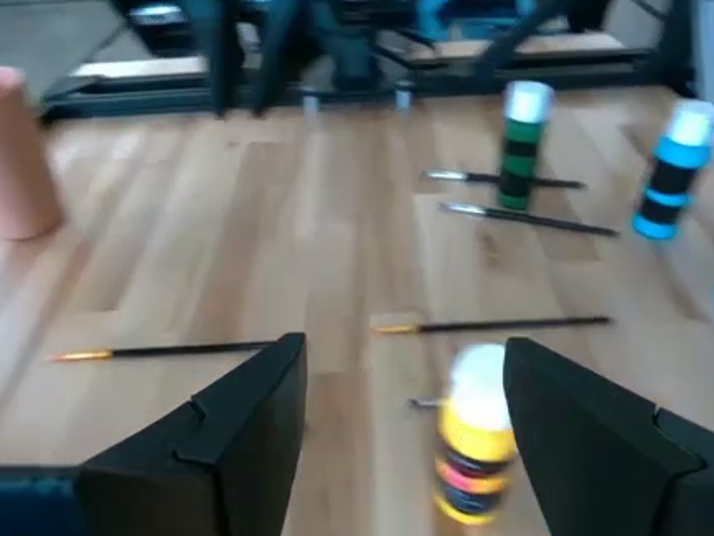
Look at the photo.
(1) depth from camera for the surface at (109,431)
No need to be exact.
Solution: Roughly 31cm from the viewpoint.
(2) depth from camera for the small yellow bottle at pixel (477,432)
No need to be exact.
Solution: Roughly 21cm from the viewpoint.
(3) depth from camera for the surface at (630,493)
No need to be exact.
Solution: Roughly 6cm from the viewpoint.
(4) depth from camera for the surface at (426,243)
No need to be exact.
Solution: Roughly 42cm from the viewpoint.
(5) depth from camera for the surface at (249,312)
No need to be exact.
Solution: Roughly 37cm from the viewpoint.
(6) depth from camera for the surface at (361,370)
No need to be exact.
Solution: Roughly 33cm from the viewpoint.
